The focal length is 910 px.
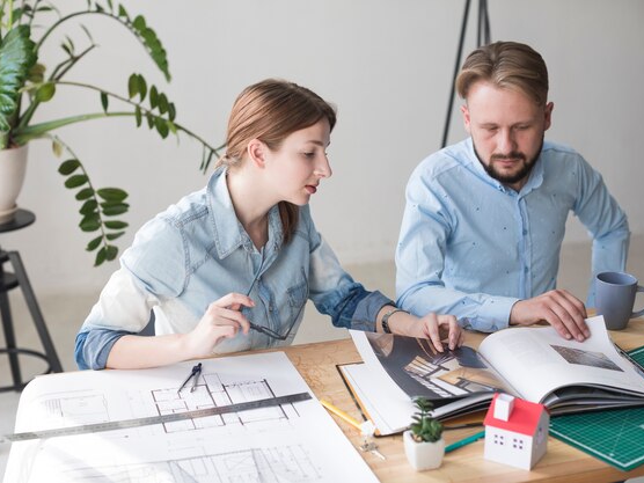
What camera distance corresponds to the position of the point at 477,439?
1.36m

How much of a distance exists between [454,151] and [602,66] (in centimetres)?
254

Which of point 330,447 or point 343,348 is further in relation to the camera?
point 343,348

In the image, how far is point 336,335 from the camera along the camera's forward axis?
3533 millimetres

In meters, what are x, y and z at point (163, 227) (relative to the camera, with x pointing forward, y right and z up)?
(1.68, -0.29, 0.03)

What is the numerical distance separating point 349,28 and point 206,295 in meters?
2.48

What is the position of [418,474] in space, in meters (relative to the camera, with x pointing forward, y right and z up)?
(1.27, 0.13, -0.32)

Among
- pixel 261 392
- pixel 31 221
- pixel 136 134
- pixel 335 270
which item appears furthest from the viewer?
pixel 136 134

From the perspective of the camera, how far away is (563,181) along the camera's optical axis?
217cm

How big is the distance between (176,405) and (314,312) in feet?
7.71

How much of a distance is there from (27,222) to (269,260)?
120 cm

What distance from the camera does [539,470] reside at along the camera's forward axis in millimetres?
1275

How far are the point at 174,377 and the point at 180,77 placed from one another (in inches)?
96.8

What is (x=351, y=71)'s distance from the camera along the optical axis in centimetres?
401

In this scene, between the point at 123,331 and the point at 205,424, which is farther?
the point at 123,331

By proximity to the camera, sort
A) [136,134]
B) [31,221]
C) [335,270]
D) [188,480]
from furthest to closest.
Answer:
[136,134] → [31,221] → [335,270] → [188,480]

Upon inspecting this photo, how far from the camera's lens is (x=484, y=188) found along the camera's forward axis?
2098mm

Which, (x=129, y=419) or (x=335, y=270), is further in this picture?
(x=335, y=270)

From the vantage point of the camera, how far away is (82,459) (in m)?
1.30

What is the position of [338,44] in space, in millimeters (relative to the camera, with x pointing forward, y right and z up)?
(3966, 73, 857)

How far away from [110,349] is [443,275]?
0.88 meters

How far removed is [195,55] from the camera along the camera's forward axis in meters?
3.80

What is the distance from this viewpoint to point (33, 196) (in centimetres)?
381
